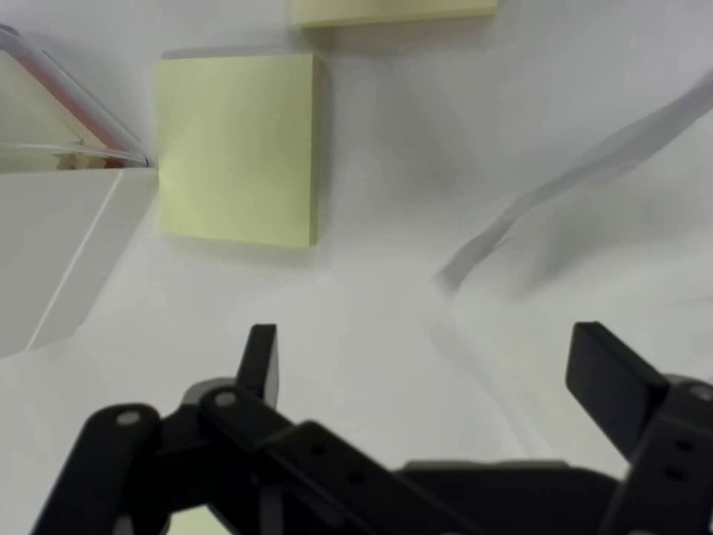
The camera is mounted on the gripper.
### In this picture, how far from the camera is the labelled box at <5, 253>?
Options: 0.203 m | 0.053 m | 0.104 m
0.203 m

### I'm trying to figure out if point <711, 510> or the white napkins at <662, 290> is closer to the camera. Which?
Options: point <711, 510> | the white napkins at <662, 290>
point <711, 510>

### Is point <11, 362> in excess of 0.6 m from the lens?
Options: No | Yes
No

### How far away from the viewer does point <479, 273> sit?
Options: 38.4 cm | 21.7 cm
21.7 cm

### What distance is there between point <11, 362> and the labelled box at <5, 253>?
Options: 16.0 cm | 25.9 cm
16.0 cm

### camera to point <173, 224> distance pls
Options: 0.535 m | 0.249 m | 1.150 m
0.249 m

